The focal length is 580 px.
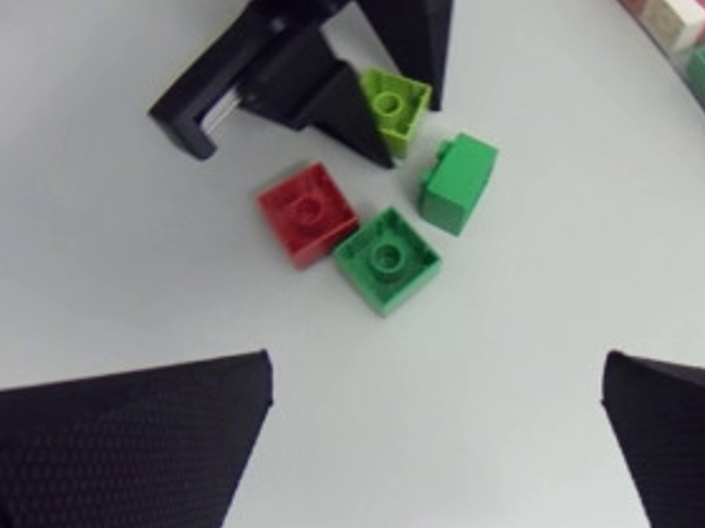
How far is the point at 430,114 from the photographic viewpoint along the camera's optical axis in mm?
275

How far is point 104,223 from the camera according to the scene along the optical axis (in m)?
0.265

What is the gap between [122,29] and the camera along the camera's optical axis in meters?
0.307

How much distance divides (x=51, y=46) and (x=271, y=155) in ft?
0.579

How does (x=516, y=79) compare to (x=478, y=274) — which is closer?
(x=478, y=274)

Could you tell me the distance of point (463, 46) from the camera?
28.9 centimetres

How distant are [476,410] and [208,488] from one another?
16.6 cm

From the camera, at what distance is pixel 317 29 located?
18.1 centimetres

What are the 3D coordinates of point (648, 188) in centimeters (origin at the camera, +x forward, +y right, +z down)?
(25.7, 14.6, -3.7)

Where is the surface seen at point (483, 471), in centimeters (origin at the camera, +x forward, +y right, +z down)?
(22.1, 5.1, 8.6)

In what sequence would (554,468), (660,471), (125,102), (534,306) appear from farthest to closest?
(125,102) > (534,306) > (554,468) > (660,471)

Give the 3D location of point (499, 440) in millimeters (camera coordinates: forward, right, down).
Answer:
(224, 58, 74)

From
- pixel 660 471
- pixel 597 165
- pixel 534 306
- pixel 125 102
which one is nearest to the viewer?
pixel 660 471

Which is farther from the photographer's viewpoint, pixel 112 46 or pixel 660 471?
pixel 112 46

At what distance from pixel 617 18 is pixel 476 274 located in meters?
0.188

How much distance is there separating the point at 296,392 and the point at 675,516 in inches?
7.06

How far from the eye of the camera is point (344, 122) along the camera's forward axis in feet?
0.715

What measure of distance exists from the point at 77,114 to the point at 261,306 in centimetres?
15.7

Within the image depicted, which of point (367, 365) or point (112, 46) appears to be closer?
point (367, 365)

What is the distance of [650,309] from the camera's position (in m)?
0.237

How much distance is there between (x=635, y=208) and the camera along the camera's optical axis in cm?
25.4

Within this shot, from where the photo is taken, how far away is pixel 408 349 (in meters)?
0.239

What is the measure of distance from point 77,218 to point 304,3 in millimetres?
164
